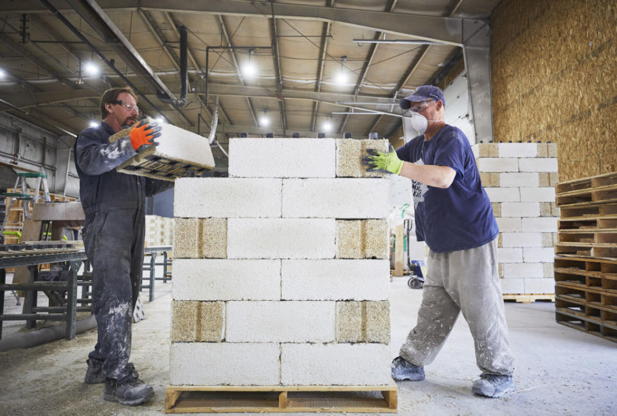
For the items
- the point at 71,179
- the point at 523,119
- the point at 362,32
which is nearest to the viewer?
the point at 523,119

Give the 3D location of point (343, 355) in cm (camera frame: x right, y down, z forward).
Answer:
(23, 96, 243)

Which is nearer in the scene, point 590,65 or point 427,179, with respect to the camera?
point 427,179

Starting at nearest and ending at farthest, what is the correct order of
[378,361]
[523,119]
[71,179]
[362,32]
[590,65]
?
[378,361] → [590,65] → [523,119] → [362,32] → [71,179]

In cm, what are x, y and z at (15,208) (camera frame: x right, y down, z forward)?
(-1067, 0, 1372)

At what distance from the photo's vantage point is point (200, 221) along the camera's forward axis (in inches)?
99.2

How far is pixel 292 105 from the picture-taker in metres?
15.3

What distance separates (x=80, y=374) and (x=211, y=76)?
1149 centimetres

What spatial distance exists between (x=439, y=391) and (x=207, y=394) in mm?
1659

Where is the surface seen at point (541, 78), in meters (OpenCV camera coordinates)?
(4.67, -2.59, 7.55)

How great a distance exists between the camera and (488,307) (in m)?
2.65

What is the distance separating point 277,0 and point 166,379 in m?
8.75

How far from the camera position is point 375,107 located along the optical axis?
14.2 meters

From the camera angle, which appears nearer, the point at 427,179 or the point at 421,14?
the point at 427,179

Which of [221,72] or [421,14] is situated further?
[221,72]

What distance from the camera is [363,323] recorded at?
2.46 meters

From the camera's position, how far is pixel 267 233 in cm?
250

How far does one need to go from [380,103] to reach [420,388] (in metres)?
12.1

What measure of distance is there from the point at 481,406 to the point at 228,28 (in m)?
10.1

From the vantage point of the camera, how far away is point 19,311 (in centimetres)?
612

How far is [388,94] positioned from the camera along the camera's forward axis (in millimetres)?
13961

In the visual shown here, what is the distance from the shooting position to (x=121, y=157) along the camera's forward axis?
8.18ft

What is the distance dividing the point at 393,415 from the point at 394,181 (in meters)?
15.4
